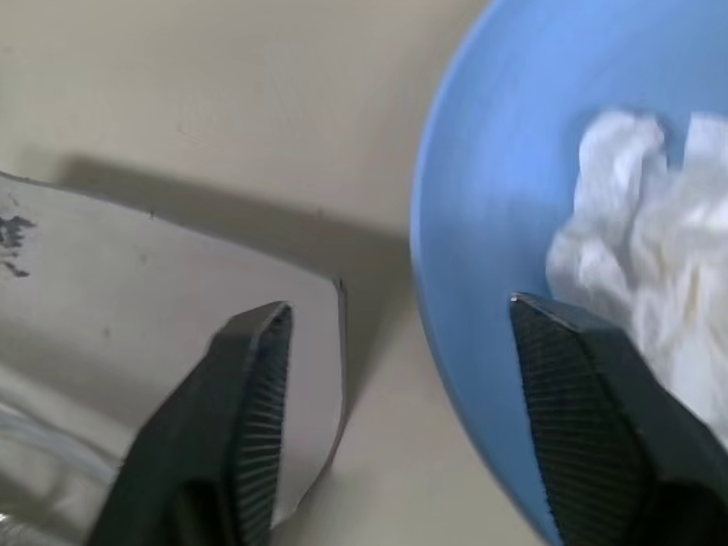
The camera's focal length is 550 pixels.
Looking at this photo, what's the depth of point x=144, y=340? I need it in cm. Just the number.
17.5
What's the distance from my viewpoint to point x=344, y=503? I need it in cm. Just the number.
13.8
I want to know how far point x=448, y=158 is from the camera. I need it in cm. Just the number.
12.6
Give the depth of point x=505, y=78 relative to the camera. I need it in cm. Just the number.
13.1
